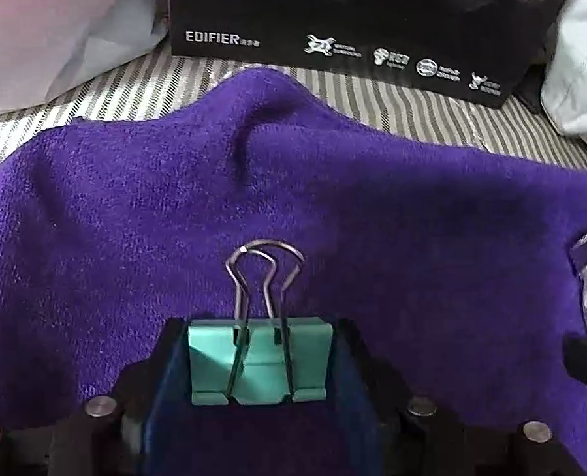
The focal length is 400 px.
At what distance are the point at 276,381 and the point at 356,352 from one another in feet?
0.095

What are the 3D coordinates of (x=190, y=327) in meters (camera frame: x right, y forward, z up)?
(-0.028, 0.106, -0.025)

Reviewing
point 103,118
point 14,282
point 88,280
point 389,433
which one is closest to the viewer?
point 389,433

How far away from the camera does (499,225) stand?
16.0 centimetres

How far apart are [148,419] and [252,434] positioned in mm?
52

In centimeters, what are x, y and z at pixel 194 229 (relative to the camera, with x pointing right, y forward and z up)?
(-3.3, 13.3, 0.3)

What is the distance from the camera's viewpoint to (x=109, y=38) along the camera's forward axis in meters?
0.166

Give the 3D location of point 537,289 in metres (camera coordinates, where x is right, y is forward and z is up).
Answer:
(0.110, 0.155, -0.023)

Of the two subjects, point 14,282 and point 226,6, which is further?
point 226,6

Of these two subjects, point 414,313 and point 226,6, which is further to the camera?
point 226,6

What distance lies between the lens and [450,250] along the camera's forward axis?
15.6cm

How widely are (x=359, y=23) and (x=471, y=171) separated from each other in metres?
0.099

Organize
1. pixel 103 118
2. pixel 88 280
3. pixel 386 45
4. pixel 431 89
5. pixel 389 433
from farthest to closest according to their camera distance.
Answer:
1. pixel 431 89
2. pixel 386 45
3. pixel 103 118
4. pixel 88 280
5. pixel 389 433

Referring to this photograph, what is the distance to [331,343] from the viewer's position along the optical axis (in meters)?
0.113

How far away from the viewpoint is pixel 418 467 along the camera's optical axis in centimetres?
6.2

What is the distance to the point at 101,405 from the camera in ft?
0.232

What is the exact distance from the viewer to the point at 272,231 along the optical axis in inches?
5.60

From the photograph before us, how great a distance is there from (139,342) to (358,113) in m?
0.152

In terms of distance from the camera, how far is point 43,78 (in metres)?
0.151

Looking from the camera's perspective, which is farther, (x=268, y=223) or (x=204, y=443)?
(x=268, y=223)

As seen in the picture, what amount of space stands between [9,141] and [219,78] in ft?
0.377

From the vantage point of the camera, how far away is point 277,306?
13.4 cm

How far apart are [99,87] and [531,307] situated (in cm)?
23.3
